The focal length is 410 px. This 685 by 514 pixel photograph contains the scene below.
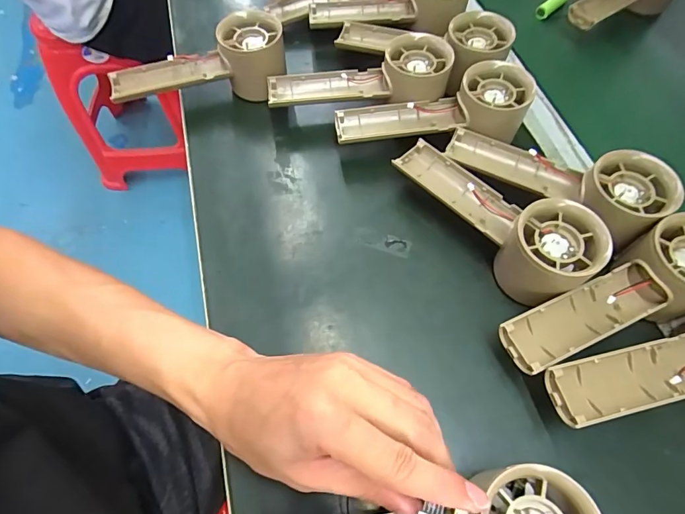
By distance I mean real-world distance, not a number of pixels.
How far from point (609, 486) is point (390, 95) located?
1.043 ft

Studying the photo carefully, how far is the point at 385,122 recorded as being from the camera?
0.35m

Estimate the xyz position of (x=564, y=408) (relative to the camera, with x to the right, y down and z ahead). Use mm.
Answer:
(127, 86, 236)

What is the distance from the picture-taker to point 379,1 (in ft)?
1.39

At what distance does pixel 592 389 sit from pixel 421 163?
0.642 ft

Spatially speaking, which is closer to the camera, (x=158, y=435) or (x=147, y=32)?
(x=158, y=435)

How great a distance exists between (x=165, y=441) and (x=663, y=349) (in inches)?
17.22

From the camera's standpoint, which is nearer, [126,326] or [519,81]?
[126,326]

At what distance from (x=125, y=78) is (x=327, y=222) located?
23.0 centimetres

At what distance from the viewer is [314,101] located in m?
0.36

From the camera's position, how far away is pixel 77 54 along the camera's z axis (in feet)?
3.21

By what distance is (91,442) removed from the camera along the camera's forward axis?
317mm

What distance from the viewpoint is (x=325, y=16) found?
41.9cm

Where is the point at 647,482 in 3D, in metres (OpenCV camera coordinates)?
(0.180, 0.133, 0.243)

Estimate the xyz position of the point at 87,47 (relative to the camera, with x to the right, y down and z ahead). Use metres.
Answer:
(-0.576, -0.473, 0.931)

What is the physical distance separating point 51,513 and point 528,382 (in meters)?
0.32

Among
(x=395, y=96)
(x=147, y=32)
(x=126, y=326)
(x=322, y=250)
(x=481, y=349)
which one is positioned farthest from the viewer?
(x=147, y=32)

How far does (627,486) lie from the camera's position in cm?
24.3

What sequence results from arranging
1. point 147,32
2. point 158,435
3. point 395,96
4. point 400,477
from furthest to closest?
point 147,32
point 158,435
point 395,96
point 400,477

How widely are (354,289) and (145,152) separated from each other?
110.3cm

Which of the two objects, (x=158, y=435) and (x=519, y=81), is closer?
(x=519, y=81)

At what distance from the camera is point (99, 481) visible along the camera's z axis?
0.989ft

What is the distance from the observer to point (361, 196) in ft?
1.15
